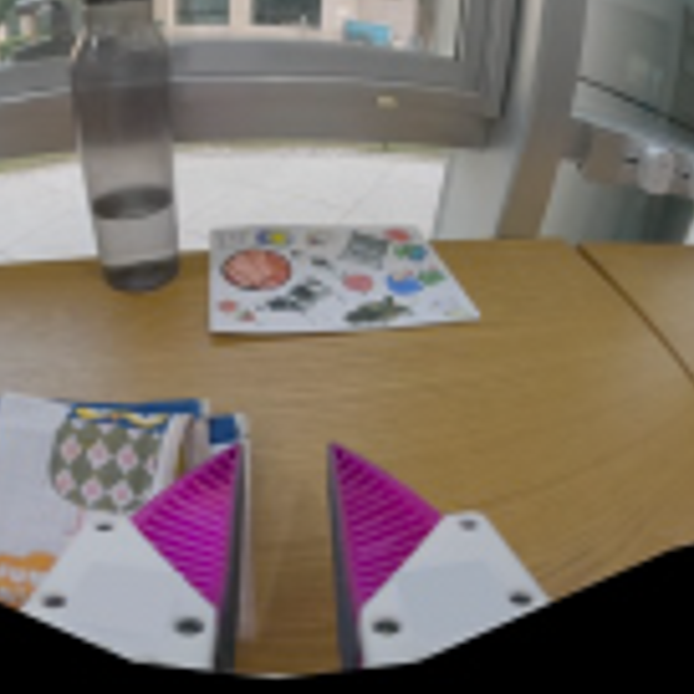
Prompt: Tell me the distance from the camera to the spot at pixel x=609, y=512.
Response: Around 0.23 metres

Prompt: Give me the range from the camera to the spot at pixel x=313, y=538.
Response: Around 0.21 metres

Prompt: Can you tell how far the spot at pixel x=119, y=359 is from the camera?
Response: Around 0.27 metres

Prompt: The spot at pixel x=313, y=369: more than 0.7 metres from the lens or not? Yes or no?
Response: No

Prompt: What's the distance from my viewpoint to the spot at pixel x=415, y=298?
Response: Around 0.36 metres

